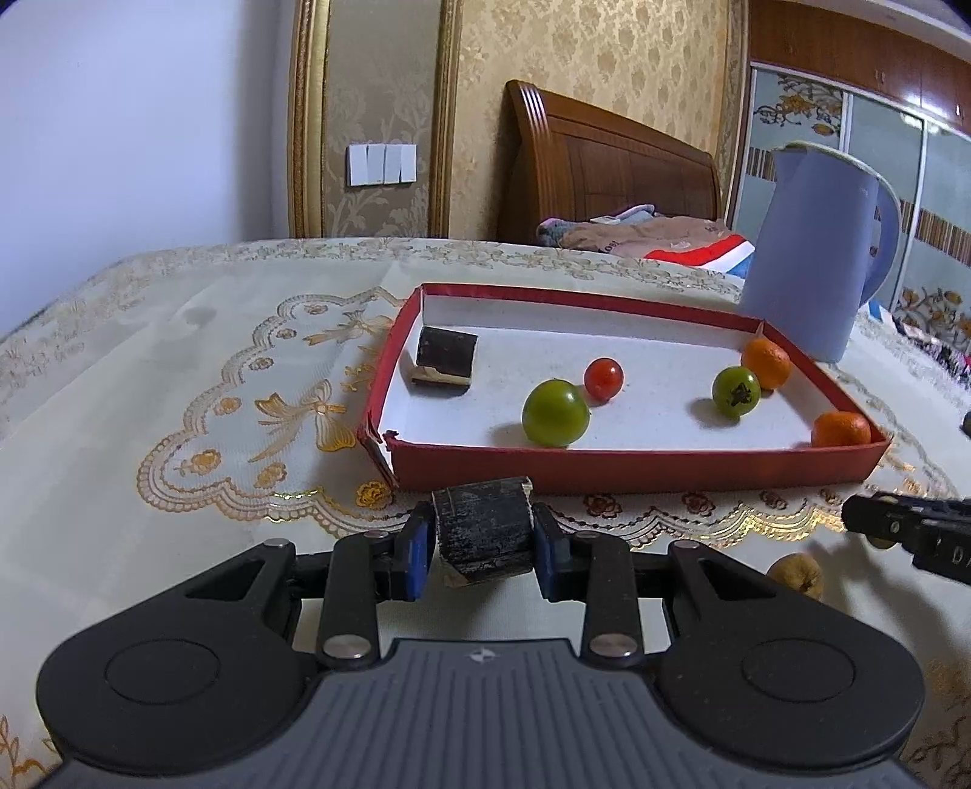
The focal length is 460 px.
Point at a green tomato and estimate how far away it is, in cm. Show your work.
Position in the image: (554, 412)
Edges: (524, 429), (584, 399)
Span in pixels = √((584 - 524)² + (429 - 399)²) = 67 px
Actual span ≈ 3.5 cm
Distance = focal length × actual span / span in pixels = 460 × 3.5 / 67 = 24.0 cm
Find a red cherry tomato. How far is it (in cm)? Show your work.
Position in the image: (605, 376)
Edges: (592, 361), (614, 395)
Span in pixels = √((614 - 592)² + (395 - 361)²) = 40 px
Actual span ≈ 2.5 cm
Distance = focal length × actual span / span in pixels = 460 × 2.5 / 40 = 28.8 cm
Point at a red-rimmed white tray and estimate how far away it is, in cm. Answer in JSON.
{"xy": [662, 436], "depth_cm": 25.8}
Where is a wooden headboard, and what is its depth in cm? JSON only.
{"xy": [584, 162], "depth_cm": 128.0}
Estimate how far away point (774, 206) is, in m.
0.40
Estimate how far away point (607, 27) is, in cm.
119.7
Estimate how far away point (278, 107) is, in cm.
69.2
